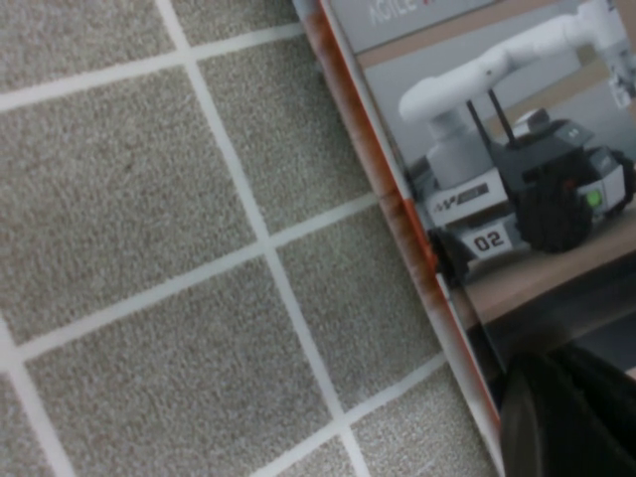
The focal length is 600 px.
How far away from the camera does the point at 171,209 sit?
0.11 m

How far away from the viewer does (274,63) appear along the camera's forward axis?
125mm

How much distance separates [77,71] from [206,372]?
5.9 cm

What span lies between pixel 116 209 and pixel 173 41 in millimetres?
34

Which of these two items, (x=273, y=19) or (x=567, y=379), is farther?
(x=273, y=19)

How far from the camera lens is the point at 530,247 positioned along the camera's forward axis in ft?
0.44

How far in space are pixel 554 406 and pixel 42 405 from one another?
0.08 metres

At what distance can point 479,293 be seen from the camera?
132mm

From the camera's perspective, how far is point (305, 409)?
0.388 ft

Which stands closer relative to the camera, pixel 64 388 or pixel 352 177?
pixel 64 388

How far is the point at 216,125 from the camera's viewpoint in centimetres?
11.8

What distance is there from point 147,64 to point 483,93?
0.07 meters

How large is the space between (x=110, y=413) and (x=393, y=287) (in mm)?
63

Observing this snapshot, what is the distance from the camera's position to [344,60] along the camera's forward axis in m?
0.12

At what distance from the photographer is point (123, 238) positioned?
109 millimetres

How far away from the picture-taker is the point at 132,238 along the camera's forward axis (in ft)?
0.36

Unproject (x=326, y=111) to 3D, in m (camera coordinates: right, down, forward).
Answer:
(0.003, -0.029, 0.130)

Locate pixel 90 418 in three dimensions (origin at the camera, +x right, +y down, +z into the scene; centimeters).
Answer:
(-3.8, 2.9, 10.3)

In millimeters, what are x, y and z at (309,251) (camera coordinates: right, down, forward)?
(-1, 1, 124)

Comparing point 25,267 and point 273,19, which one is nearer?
point 25,267

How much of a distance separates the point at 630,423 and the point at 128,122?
9.6cm
